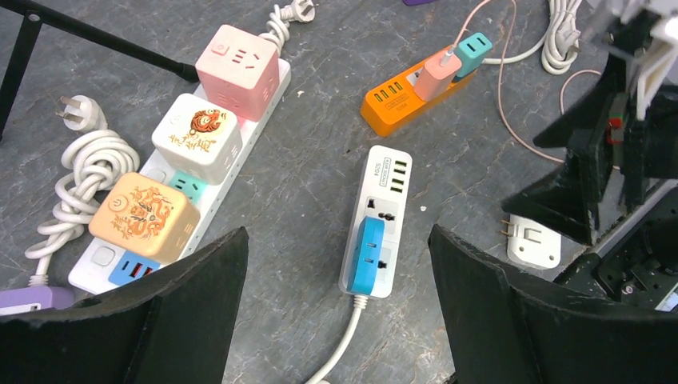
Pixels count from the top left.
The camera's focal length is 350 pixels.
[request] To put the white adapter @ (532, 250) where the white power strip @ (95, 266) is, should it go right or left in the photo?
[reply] left
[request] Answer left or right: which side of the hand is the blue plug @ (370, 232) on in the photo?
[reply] right
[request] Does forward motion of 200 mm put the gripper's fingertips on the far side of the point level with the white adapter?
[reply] Yes
